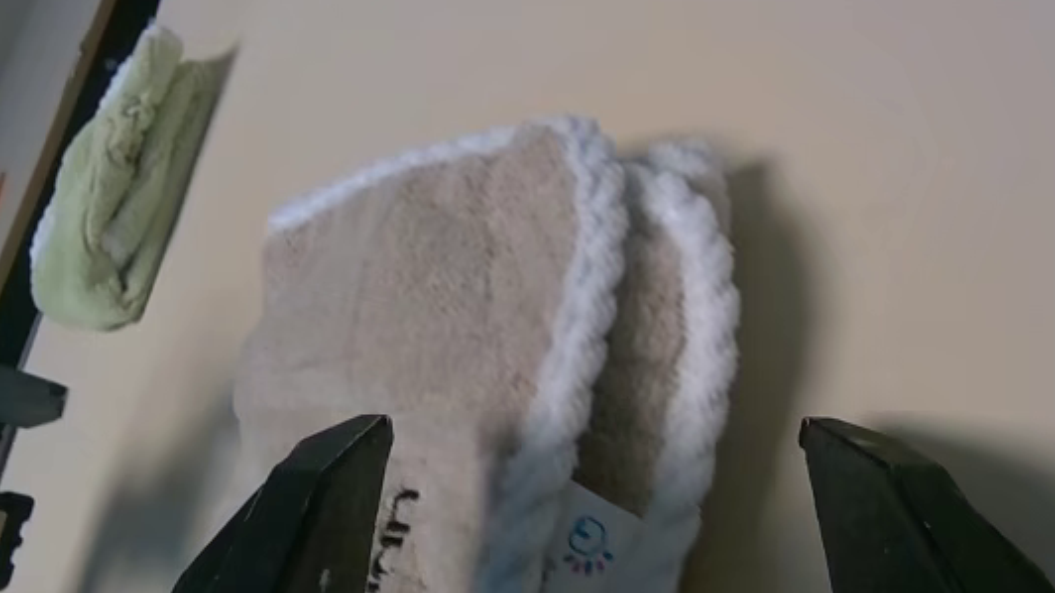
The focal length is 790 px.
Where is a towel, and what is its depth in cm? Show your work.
Pixel: (100, 240)
Edges: (70, 325), (174, 35)
Size in pixels = sqrt((174 - 70)**2 + (325 - 35)**2) = 308 px
Physical size ~ 18.2 cm
Distance from the camera = focal length * physical size / size in pixels = 790 * 18.2 / 308 = 46.7 cm
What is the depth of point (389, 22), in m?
0.323
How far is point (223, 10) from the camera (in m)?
0.537
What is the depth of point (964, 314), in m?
0.123
